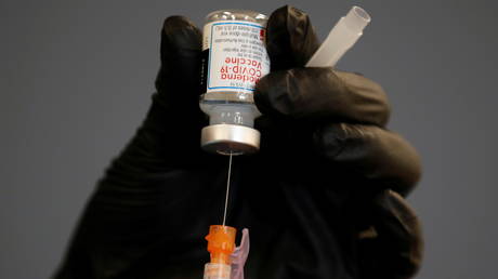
From the image, the width of the glass vaccine vial at pixel (232, 79) is estimated at 2 cm.
distance from the vial aluminum cap at pixel (230, 140) to the vial label at pixel (233, 56) is roughly 3 cm
The estimate for the length of the vial aluminum cap at pixel (230, 140) is 2 cm.
Based on the photo, the length of the glass vaccine vial at pixel (232, 79) is estimated at 5 cm.
